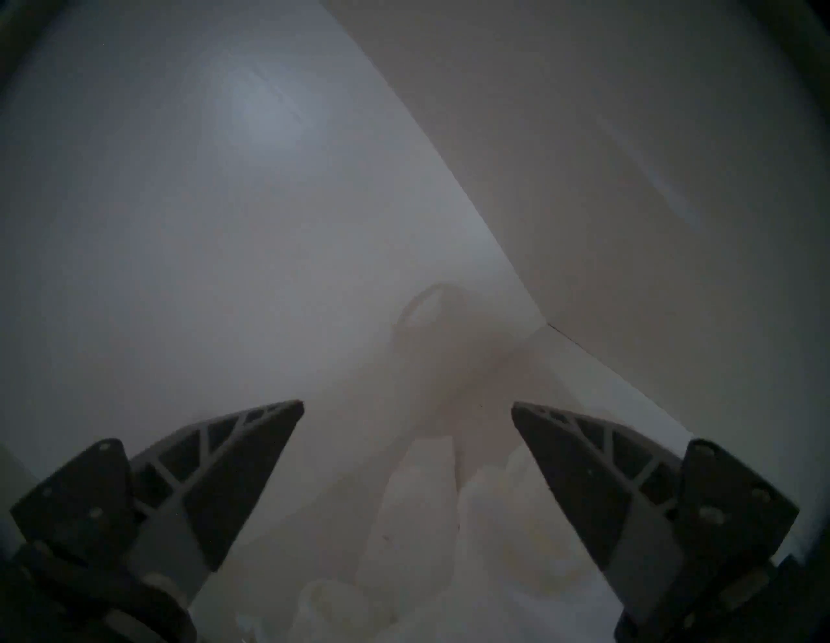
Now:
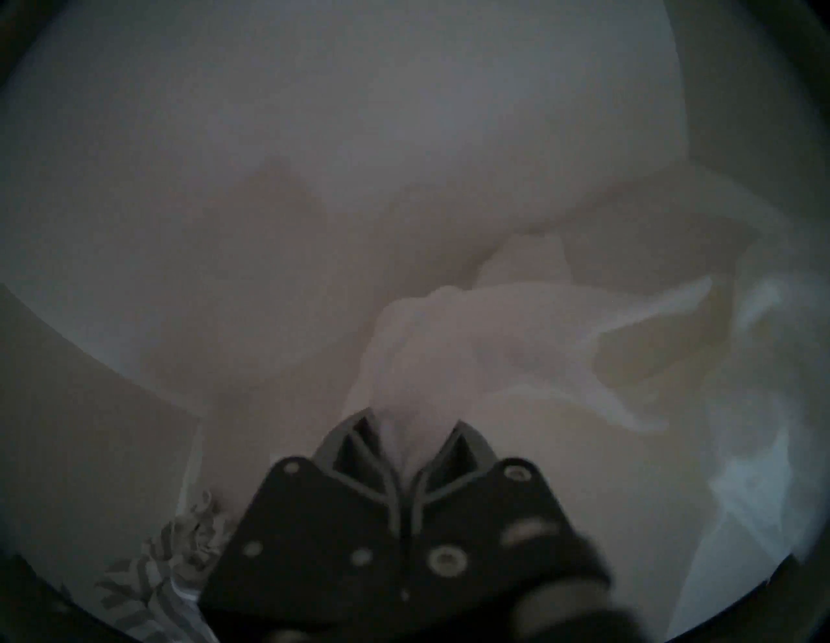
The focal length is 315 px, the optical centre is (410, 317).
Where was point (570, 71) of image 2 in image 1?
[382, 305]
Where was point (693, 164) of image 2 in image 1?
[540, 321]
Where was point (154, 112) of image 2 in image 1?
[106, 385]
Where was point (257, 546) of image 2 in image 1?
on the gripper
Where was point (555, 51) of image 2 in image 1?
[364, 297]
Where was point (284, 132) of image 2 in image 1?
[190, 391]
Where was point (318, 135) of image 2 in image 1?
[213, 390]
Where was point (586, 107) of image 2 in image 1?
[407, 323]
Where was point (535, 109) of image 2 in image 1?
[365, 339]
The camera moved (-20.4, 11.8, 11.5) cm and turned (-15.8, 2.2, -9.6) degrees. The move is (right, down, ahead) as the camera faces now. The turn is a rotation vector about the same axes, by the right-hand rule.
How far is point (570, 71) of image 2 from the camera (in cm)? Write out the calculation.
Same point in image 1: (382, 305)
Lens distortion: too large to triangulate
Depth: about 27.9 cm
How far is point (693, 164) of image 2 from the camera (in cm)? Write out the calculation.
Same point in image 1: (540, 321)
Lens distortion: too large to triangulate
Depth: about 35.8 cm
